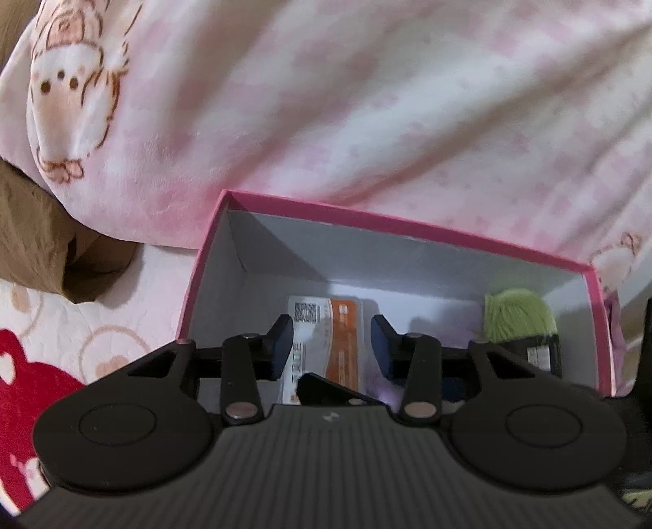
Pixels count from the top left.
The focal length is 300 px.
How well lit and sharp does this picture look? It is fairly clear, with soft indoor light and some shadows inside the box.
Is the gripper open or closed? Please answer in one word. Open
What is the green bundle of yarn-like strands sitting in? A box with pink edges
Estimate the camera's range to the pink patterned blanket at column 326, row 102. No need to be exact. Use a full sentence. Measured from the camera, the pink patterned blanket at column 326, row 102 is 14 cm away.
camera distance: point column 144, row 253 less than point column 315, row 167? no
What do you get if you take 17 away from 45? Twenty-eight
